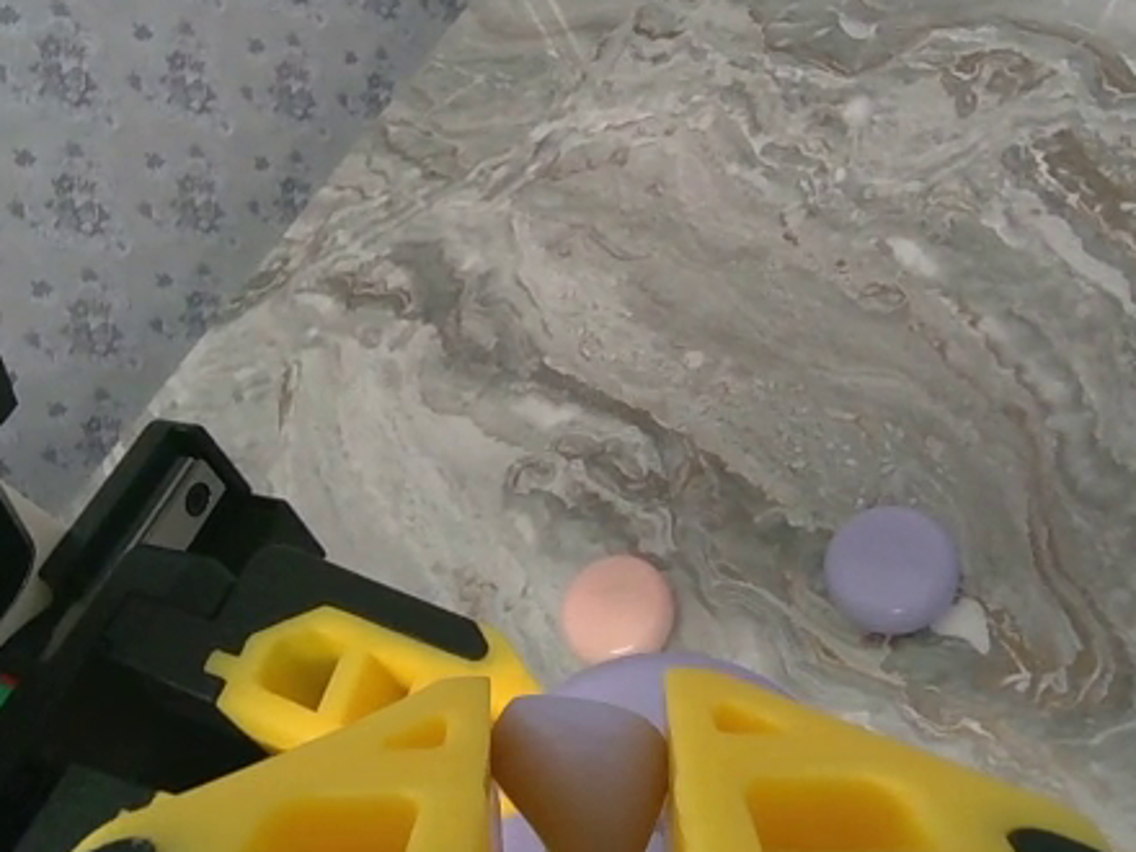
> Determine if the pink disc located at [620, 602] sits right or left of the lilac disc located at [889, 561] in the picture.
Left.
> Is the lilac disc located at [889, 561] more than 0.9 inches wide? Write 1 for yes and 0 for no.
1
